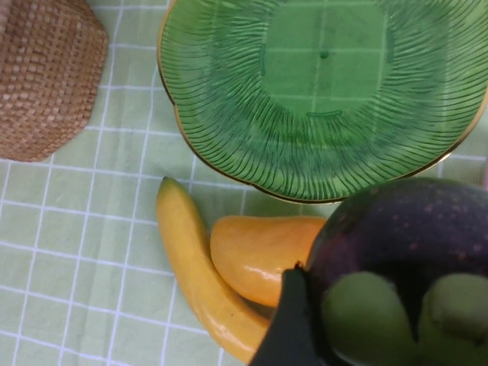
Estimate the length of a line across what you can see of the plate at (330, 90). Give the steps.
Actual size ≈ 22.7 cm
Edge pixels: (172, 101), (487, 101)
Apparent size = 487 - 172 = 315 px
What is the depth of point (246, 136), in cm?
38.1
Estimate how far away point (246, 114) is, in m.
0.39
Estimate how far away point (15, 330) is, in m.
0.43
